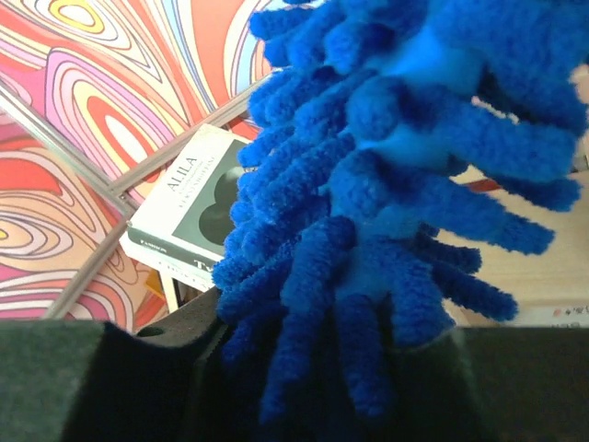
Operator: Which has more distance from the camera: the point at (303, 286) or the point at (526, 378)?
(1) the point at (303, 286)
(2) the point at (526, 378)
Robot: (1) the point at (303, 286)
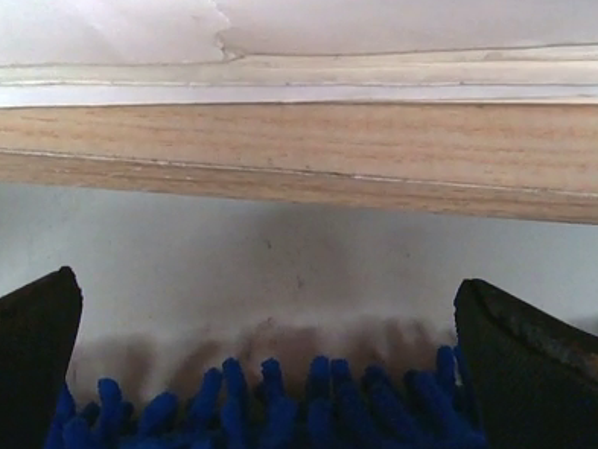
Operator: Which has more distance from the camera: the point at (446, 417) or the point at (250, 108)?
(1) the point at (250, 108)
(2) the point at (446, 417)
Robot: (2) the point at (446, 417)
